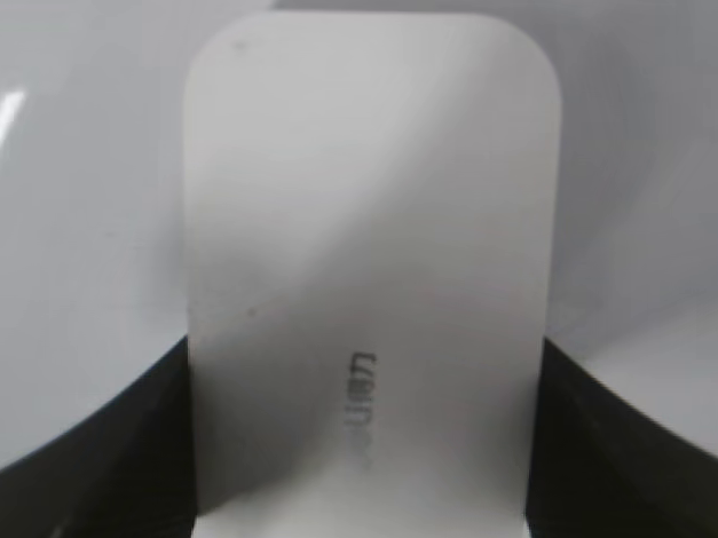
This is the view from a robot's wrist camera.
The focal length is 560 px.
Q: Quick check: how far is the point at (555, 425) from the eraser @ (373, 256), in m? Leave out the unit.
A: 0.040
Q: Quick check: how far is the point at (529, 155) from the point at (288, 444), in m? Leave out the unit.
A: 0.063
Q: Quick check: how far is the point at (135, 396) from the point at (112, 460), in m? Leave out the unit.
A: 0.017
